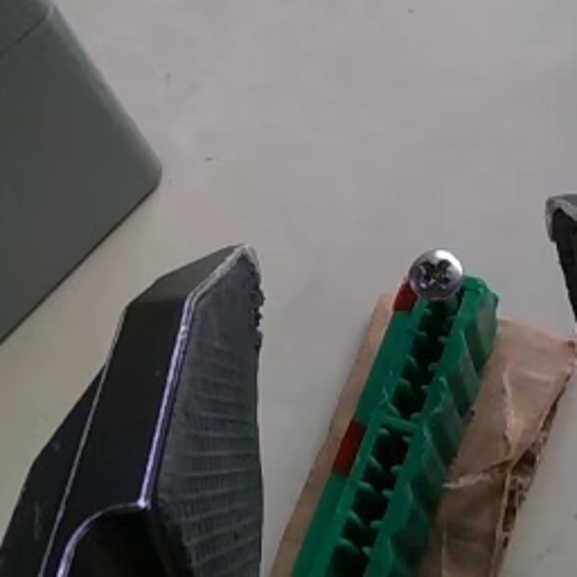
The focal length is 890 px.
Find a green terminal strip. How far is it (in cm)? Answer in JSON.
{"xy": [368, 535], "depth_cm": 11.0}
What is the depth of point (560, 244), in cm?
9.8
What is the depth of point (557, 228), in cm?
9.8
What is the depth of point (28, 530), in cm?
6.4
